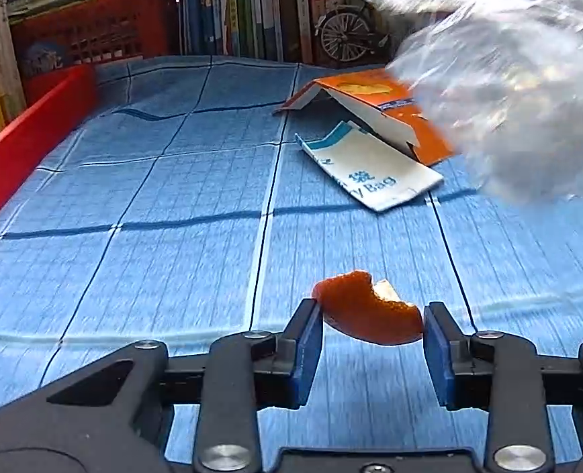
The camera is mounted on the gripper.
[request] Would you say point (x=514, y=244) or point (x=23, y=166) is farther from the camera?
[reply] Point (x=23, y=166)
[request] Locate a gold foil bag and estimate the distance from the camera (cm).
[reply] No gold foil bag in view, so I can't say.
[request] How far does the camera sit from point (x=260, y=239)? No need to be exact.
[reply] 31cm
